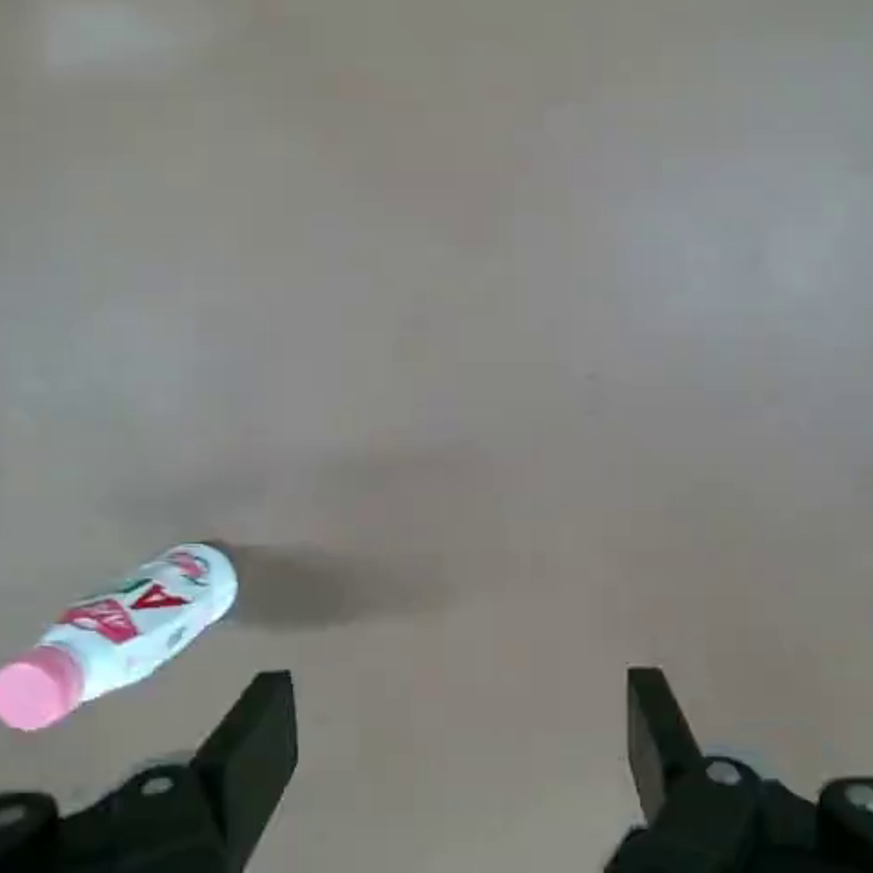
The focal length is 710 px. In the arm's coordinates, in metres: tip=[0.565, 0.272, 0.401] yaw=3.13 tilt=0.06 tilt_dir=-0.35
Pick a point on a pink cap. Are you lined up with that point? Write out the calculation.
Pink cap: pixel (35, 690)
Where the gripper would land: (524, 461)
Error right in the picture ≈ -0.252 m
Error up in the picture ≈ -0.096 m
Picture right, in the arm's axes = (cos(yaw), sin(yaw)) = (cos(3.13), sin(3.13)) = (-1.000, 0.012)
Picture up, in the arm's axes = (-sin(yaw), cos(yaw)) = (-0.012, -1.000)
Move = error right × picture right + error up × picture up = -0.252 × (-1.000, 0.012) + (-0.096) × (-0.012, -1.000) = (0.253, 0.093) m
Goal = tip + move = (0.565, 0.272) + (0.253, 0.093) = (0.818, 0.365) m
Distance to move = √(0.253² + 0.093²) = 0.270 m
Lined up (within 0.02 m)? 0.270 ≥ 0.02, so no
